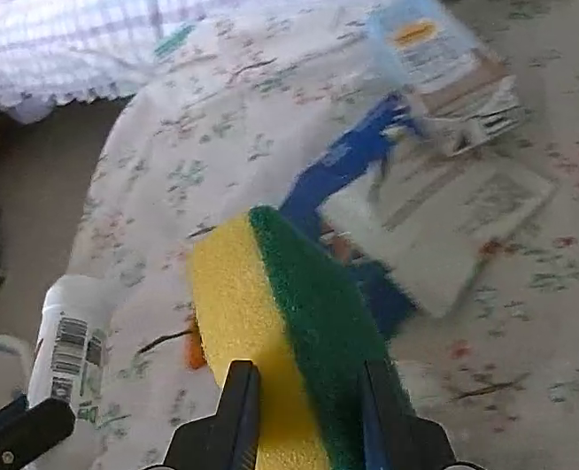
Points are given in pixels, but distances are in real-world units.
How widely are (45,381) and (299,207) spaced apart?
16.9 centimetres

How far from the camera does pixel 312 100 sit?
393mm

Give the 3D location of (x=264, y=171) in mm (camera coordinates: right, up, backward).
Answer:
(-17, 42, -363)

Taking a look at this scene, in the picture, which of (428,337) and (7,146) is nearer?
(428,337)

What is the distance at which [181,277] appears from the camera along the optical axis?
1.217ft

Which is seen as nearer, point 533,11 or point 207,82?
point 533,11

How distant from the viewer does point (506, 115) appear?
248 mm

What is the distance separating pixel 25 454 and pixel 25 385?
42.0cm

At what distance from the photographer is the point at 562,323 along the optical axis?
0.738 feet

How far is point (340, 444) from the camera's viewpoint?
10.6cm

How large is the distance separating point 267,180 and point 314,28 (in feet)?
0.387

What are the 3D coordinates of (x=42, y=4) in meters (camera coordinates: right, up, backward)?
(-0.404, 0.373, -0.768)

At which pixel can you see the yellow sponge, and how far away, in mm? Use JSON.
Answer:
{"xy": [281, 351], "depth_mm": 121}

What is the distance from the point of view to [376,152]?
0.990 feet

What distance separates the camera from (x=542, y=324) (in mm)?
230

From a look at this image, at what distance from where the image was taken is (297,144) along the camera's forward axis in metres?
0.357

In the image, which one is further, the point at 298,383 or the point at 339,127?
the point at 339,127

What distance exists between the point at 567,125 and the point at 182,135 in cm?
31.3
